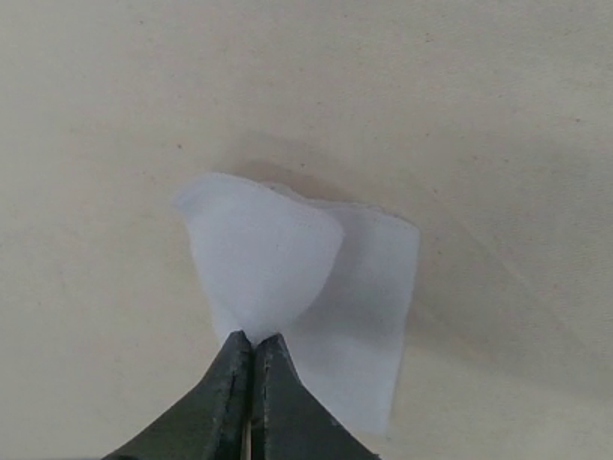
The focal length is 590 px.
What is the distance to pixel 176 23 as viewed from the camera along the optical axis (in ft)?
0.48

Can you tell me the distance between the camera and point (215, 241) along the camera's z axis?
0.15 m

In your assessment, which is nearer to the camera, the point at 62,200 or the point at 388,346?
the point at 388,346

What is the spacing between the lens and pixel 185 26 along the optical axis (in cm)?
14.5

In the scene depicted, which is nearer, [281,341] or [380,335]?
[281,341]

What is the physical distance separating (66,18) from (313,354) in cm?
11.4

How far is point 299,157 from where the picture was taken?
0.15 meters

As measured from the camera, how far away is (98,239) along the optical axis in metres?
0.18

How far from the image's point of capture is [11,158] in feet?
0.60

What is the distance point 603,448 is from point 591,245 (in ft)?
0.18

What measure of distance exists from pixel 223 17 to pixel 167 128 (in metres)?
0.03

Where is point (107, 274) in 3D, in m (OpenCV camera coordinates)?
(-0.064, 0.014, 0.185)

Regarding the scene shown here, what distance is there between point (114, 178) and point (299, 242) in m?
0.06

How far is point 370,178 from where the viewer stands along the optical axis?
143mm

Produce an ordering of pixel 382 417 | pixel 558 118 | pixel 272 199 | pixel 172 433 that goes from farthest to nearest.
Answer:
pixel 382 417, pixel 272 199, pixel 558 118, pixel 172 433

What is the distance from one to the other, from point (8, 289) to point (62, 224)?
4.2 centimetres

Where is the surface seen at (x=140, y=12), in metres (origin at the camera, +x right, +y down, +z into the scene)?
(-0.042, -0.055, 0.148)

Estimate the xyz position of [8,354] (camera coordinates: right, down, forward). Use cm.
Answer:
(-11.4, 4.7, 21.8)

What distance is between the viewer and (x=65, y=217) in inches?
7.18

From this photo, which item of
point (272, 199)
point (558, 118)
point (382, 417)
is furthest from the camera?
point (382, 417)

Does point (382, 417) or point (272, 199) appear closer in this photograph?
point (272, 199)

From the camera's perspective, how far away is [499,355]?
0.482 feet
